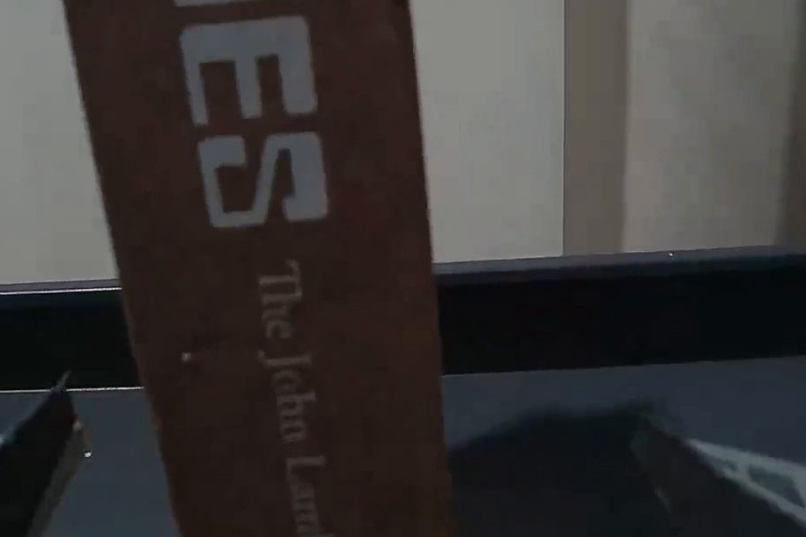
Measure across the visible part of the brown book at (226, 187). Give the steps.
Physical size ≈ 3.9 cm
Edges: (105, 202), (422, 165)
Size in the image = √((422 − 105)² + (202 − 165)²) = 319 px
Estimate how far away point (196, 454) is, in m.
0.118
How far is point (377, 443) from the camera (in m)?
0.118
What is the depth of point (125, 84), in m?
0.101
